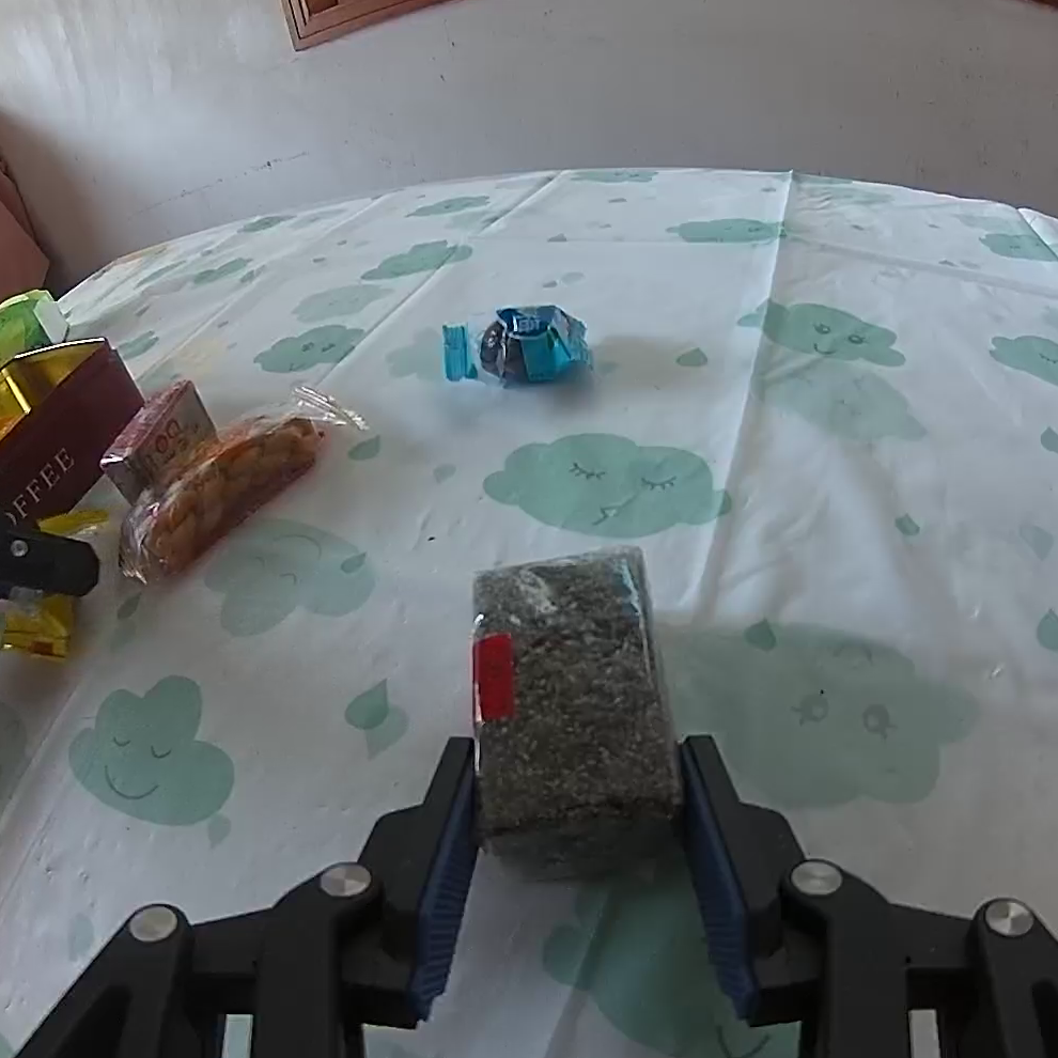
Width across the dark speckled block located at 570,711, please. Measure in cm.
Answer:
3.3 cm.
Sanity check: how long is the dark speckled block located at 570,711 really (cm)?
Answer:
6.1 cm.
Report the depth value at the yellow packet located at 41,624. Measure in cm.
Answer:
16.5 cm.
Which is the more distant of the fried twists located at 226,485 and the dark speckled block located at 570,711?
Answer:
The fried twists.
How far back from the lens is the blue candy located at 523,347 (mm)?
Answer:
218 mm.
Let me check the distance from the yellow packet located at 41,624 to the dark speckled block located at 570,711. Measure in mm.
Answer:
186 mm.
